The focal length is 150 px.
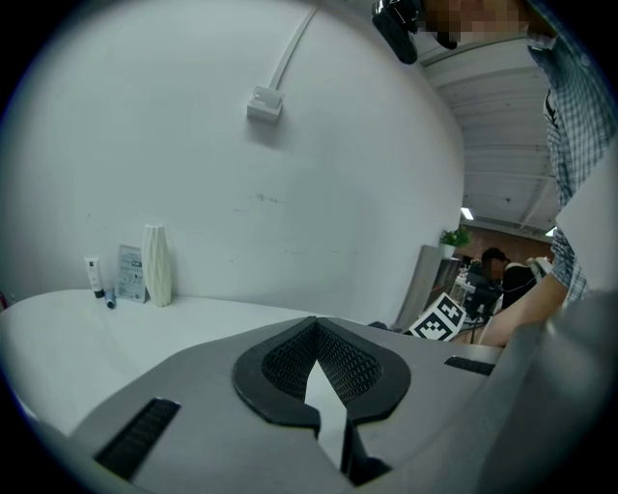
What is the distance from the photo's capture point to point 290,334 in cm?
7.9

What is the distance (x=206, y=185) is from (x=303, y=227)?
0.30 metres

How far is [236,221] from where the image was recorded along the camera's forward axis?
37.1cm

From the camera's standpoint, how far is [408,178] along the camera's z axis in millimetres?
638

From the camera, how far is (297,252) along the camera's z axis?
1.542 feet

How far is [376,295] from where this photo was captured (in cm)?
71.3

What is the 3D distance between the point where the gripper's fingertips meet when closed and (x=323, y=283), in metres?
0.44

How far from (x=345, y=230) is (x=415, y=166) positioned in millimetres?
599

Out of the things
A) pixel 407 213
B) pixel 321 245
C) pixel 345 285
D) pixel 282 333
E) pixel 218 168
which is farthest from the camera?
pixel 407 213

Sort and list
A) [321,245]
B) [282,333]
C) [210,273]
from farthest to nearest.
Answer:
1. [321,245]
2. [210,273]
3. [282,333]

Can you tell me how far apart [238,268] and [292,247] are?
17.7 centimetres

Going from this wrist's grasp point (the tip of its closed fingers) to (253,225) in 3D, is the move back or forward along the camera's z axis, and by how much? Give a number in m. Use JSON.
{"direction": "forward", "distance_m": 0.284}

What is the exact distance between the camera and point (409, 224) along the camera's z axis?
0.71 metres

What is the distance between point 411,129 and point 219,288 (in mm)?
1149

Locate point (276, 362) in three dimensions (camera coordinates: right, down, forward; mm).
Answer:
(-18, 59, 61)

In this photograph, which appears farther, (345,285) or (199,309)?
(345,285)

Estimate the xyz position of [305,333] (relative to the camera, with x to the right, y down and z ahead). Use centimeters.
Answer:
(-0.5, 5.9, 9.0)

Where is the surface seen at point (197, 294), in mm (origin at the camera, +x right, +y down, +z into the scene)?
(-348, 148, 360)

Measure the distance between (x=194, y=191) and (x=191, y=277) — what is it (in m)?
0.24

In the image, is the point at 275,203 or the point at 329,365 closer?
the point at 329,365

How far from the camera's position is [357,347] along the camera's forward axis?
6.3 centimetres

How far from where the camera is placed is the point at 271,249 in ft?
1.42

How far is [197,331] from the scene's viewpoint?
25.3 cm

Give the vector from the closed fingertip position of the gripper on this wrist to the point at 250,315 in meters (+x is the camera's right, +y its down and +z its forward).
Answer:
(-0.179, 0.140, 0.250)

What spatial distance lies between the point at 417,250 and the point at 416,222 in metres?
0.19

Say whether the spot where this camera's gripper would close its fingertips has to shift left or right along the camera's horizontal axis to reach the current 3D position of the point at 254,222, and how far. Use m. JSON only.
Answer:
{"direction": "left", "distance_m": 0.173}

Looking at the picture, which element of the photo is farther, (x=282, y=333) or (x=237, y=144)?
(x=237, y=144)
